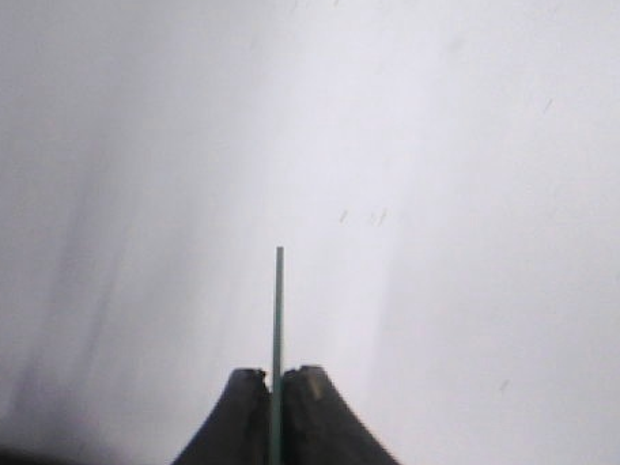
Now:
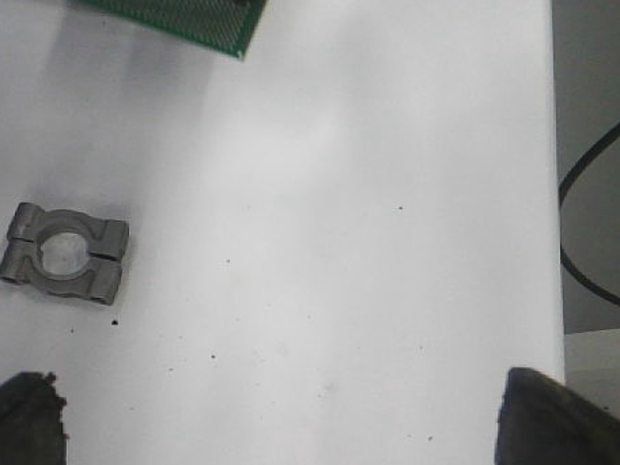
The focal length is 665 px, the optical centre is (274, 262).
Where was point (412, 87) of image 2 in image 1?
out of view
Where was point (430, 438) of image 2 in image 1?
[548, 117]
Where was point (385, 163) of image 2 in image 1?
out of view
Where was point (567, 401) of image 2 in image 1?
on the gripper
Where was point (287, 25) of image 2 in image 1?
out of view
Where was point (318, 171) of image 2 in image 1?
out of view
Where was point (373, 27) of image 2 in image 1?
out of view
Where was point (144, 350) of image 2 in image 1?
[265, 4]
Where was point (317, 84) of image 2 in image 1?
out of view
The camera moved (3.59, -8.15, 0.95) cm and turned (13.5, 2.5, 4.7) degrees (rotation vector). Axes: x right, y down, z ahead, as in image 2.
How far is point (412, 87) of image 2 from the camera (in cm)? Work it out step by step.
Same point in image 1: out of view, so can't triangulate
Depth ≈ 37.4 cm
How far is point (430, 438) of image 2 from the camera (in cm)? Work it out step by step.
Same point in image 1: (548, 117)
Lens distortion: small
With the camera's turn undone = (548, 117) rotated by (-13.5, -2.5, -4.7) degrees = (502, 257)
Shift in y = 257 - 438 = -181 px
Pixels from centre = 257 - 262 = -5 px
Depth = (focal length × move down - pixels from centre × move ahead) / shift = (665 × (-8.15) - (-5) × 0.95) / (-181) = (-5419.75 - (-4.75)) / (-181) = -5415 / (-181) = 29.9 cm
